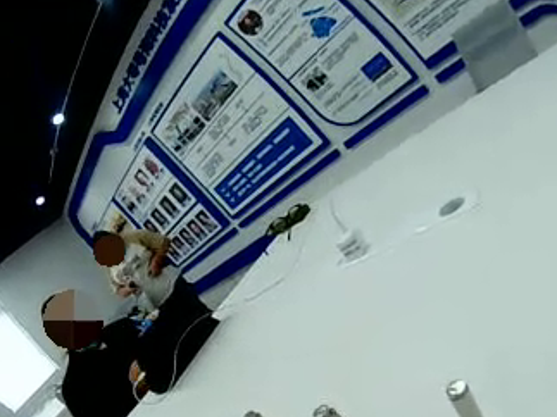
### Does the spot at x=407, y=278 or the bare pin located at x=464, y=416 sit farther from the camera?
The spot at x=407, y=278, by depth.

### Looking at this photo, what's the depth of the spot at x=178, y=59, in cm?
255.4 centimetres, roughly.

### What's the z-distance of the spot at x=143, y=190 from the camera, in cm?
Close to 351.7 centimetres.

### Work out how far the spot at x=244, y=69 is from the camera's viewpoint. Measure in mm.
The spot at x=244, y=69 sits about 2407 millimetres away.

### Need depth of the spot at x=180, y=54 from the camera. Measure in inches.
The camera is 99.4 inches from the spot at x=180, y=54.

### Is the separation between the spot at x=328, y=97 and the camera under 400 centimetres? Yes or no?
Yes.

